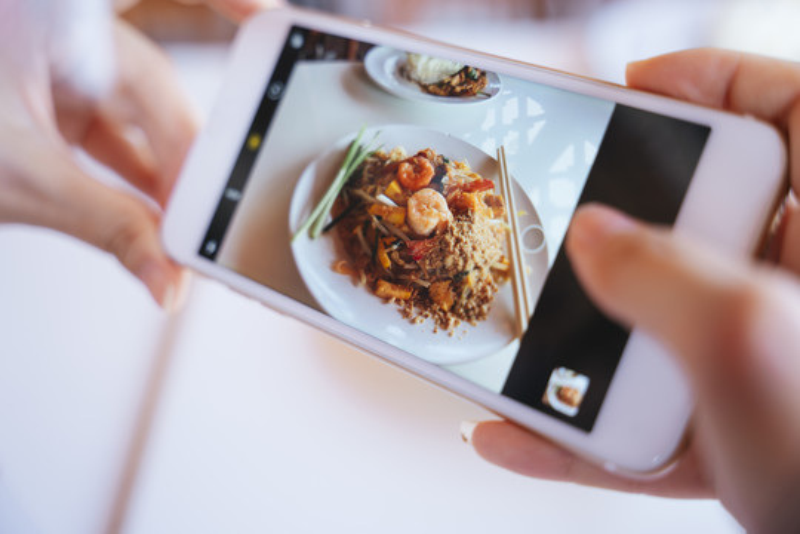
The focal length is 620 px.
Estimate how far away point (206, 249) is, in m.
0.165
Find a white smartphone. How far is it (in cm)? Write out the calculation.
Pixel: (439, 227)
Opposite edges: (203, 134), (750, 254)
Size in the image = √((750 - 203)² + (254 - 134)²) = 560 px
Physical size ≈ 13.3 cm
Depth = focal length · physical size / size in the image = 620 · 13.3 / 560 = 14.7 cm
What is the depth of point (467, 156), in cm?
14.7
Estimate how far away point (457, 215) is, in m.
0.147
